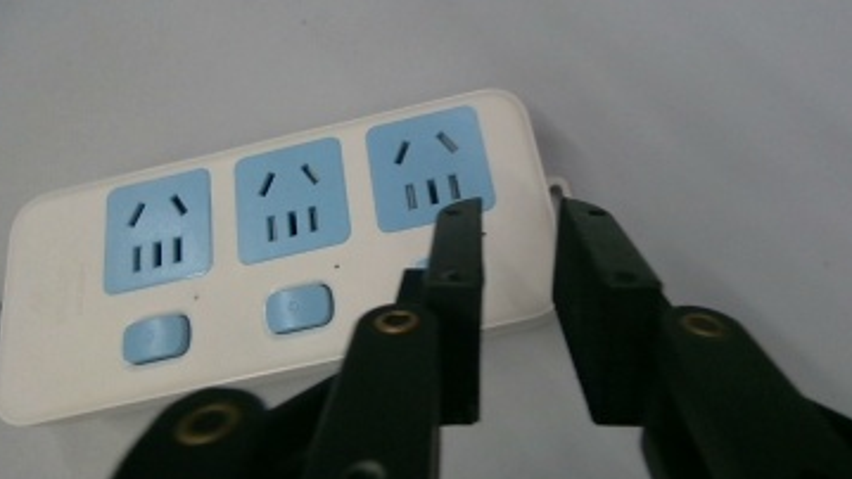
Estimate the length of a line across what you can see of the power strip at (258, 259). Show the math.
Physical size ≈ 16.5 cm
Edges: (3, 314), (548, 197)
Apparent size = √((548 - 3)² + (314 - 197)²) = 557 px
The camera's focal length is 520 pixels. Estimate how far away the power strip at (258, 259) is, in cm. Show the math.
Depth = focal length × physical size / apparent size = 520 × 16.5 / 557 = 15.4 cm
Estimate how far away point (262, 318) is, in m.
0.142
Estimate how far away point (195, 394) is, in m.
0.063
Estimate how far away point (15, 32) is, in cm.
23.0
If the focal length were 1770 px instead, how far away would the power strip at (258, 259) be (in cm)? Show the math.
Depth = focal length × physical size / apparent size = 1770 × 16.5 / 557 = 52.4 cm
